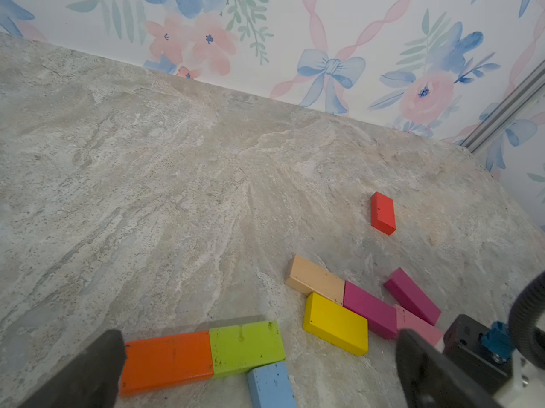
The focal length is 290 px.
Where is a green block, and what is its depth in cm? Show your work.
Location: (246, 346)
Edges: (212, 353), (282, 342)
Span in the image = sqrt((282 - 212)^2 + (353 - 342)^2) = 71 px
True span: about 5.7 cm
Depth = focal length * true span / span in the image = 290 * 5.7 / 71 = 23.3 cm
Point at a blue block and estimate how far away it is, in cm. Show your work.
Location: (274, 397)
Edges: (252, 405), (293, 394)
Span in the image = sqrt((293 - 252)^2 + (405 - 394)^2) = 42 px
True span: about 3.1 cm
Depth = focal length * true span / span in the image = 290 * 3.1 / 42 = 21.4 cm
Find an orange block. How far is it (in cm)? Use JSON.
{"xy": [167, 363], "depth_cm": 19.7}
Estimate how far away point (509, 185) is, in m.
0.68
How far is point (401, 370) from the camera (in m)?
0.09
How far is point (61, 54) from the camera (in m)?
0.40
